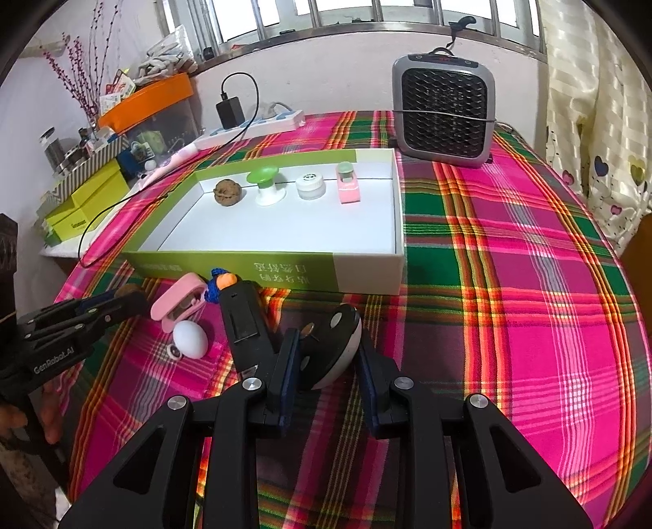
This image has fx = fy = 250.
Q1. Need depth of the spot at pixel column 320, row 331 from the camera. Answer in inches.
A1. 4.5

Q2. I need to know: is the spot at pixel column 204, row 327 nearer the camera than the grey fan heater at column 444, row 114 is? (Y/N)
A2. Y

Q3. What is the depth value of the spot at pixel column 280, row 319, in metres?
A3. 0.152

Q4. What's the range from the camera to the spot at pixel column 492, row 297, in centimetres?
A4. 13.6

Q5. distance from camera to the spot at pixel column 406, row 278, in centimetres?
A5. 15.7

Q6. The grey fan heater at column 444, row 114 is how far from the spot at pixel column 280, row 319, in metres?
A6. 0.254

